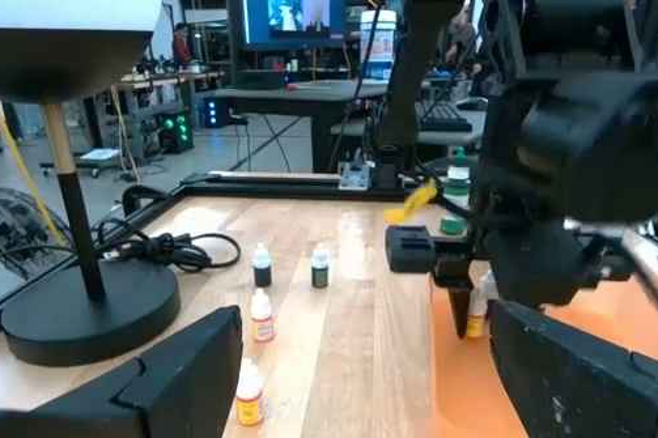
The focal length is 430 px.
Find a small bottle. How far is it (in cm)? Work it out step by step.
Position in the image: (249, 387)
Opposite edges: (249, 358), (249, 425)
Size in pixels = 425 − 358 = 67 px
True size ≈ 4.5 cm
Depth = focal length × true size ÷ size in pixels = 430 × 4.5 ÷ 67 = 28.9 cm
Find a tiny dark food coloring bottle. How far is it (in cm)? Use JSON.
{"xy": [322, 254], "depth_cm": 48.1}
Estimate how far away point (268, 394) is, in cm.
32.1
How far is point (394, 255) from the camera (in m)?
0.321
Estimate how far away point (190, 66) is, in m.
4.164
